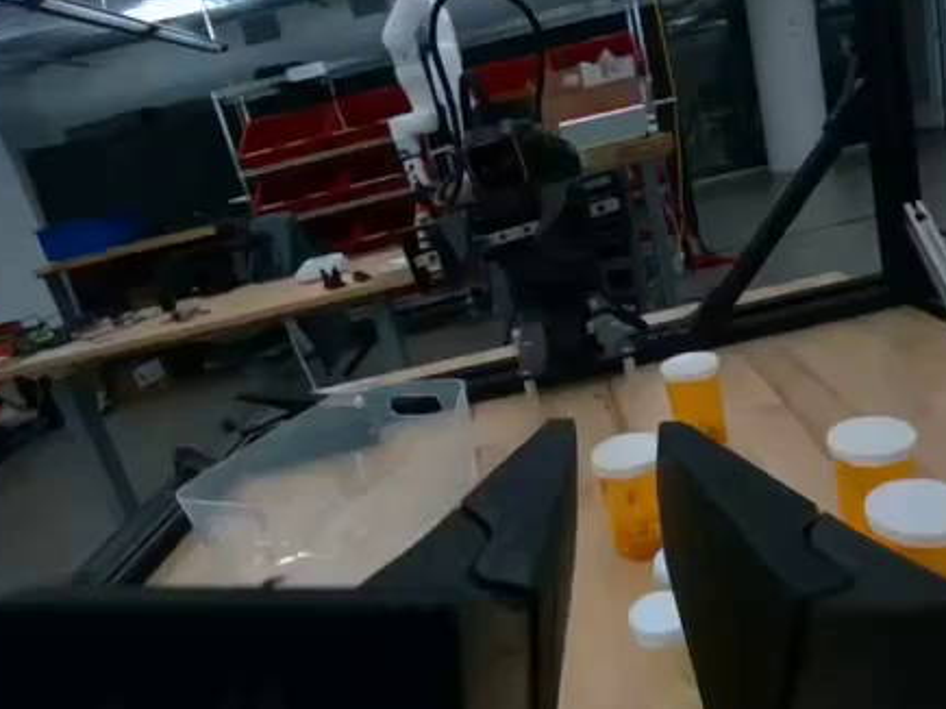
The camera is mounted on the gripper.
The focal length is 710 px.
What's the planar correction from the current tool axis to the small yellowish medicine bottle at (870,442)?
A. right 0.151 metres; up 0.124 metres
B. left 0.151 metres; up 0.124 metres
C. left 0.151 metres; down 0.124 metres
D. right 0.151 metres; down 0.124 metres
D
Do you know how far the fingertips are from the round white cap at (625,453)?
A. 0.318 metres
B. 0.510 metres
A
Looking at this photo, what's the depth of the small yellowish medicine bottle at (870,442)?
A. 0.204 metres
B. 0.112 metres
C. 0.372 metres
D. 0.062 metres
C
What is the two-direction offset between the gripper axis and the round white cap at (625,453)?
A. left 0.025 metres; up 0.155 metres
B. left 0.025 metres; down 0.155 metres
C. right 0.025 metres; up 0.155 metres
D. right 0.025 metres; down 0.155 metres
D
